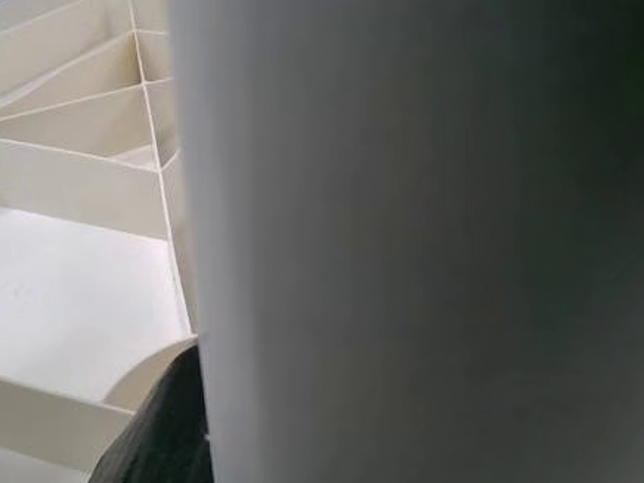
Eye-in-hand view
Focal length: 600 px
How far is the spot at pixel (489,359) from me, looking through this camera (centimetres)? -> I'd say 5.0 centimetres.
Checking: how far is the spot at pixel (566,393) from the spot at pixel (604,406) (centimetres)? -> Straight line: 0.4 centimetres.
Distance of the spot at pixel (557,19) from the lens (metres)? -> It's about 0.041 metres away.
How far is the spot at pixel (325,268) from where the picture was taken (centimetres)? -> 5.0 centimetres from the camera.
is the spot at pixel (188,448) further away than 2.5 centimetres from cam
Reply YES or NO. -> YES
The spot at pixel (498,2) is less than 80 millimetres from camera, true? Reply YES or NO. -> YES
